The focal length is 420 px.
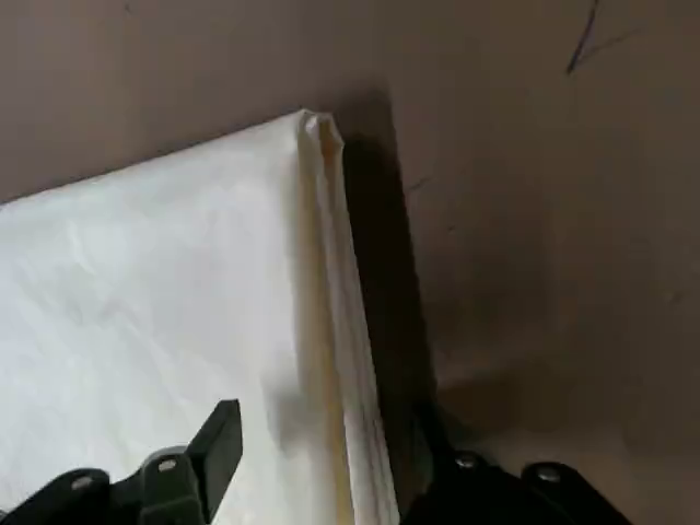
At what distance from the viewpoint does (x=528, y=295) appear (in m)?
0.120

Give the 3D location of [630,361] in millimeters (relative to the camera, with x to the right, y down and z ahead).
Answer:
(73, 25, 110)

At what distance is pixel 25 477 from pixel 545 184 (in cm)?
36.7

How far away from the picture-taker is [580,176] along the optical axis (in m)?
0.107

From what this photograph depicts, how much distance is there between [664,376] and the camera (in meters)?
0.107

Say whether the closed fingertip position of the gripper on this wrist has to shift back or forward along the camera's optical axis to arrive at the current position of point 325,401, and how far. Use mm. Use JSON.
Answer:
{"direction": "back", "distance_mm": 30}

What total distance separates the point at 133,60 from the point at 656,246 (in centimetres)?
20.0

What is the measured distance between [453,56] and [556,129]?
3.4 cm

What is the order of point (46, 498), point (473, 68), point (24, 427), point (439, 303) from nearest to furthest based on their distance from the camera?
point (46, 498) → point (473, 68) → point (439, 303) → point (24, 427)

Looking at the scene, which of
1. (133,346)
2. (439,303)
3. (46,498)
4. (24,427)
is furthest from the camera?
(24,427)

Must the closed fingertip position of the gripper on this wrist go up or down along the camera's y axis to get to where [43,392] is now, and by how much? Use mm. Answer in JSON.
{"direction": "down", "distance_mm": 23}

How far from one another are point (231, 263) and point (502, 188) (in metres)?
0.090

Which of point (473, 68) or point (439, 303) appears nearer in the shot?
point (473, 68)

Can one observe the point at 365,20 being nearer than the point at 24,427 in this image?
Yes

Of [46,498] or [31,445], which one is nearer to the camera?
[46,498]

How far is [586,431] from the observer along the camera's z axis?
119 millimetres

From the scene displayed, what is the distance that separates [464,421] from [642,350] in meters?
0.056

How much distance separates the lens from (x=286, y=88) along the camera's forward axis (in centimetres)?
14.4

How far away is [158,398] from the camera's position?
19.8 centimetres

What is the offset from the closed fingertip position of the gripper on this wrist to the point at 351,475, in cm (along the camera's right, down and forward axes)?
(0.9, 1.2, -2.3)

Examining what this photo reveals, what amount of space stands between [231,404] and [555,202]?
0.386 feet

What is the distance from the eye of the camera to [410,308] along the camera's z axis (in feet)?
0.457

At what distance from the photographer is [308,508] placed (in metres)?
0.145

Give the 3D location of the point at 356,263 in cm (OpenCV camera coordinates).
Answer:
(0.2, 0.0, 14.4)

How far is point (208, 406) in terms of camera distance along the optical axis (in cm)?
17.6

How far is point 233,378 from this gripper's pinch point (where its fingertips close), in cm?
3.8

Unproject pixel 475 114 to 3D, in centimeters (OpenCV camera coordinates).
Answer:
(3.4, -4.1, 11.6)
